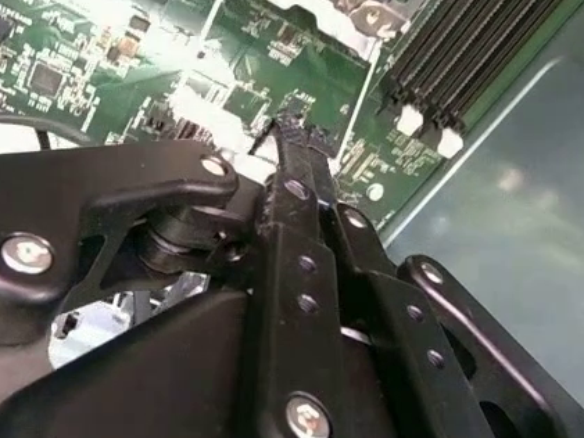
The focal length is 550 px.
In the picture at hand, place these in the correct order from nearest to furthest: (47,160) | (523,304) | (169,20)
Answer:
(47,160), (523,304), (169,20)

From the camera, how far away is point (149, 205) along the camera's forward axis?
9.8 centimetres

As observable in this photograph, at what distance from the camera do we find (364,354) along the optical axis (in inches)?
3.64

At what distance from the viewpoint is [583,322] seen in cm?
15.9

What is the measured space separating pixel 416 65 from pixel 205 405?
181mm

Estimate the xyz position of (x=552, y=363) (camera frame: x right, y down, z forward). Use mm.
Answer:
(72, 40, 160)

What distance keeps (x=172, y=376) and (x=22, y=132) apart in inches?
8.11

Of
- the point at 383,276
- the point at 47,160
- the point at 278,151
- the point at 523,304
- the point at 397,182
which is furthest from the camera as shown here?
the point at 397,182

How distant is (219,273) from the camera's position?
0.110 metres

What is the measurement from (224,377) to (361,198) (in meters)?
0.189

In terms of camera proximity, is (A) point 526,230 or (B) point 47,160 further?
(A) point 526,230

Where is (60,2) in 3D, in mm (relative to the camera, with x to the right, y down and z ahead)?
(-85, -80, 192)

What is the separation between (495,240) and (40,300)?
0.171 meters

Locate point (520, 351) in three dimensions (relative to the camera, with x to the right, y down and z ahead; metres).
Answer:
(0.044, 0.025, 0.111)

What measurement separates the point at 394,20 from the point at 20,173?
6.26 inches

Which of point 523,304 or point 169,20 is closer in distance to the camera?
point 523,304

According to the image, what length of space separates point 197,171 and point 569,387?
115 mm

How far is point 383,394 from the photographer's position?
8.6cm

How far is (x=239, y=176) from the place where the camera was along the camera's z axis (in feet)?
0.417

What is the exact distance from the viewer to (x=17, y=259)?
0.066 m

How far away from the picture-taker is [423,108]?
214 mm

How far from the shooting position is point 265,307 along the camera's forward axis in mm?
79

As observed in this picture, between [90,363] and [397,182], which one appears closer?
[90,363]
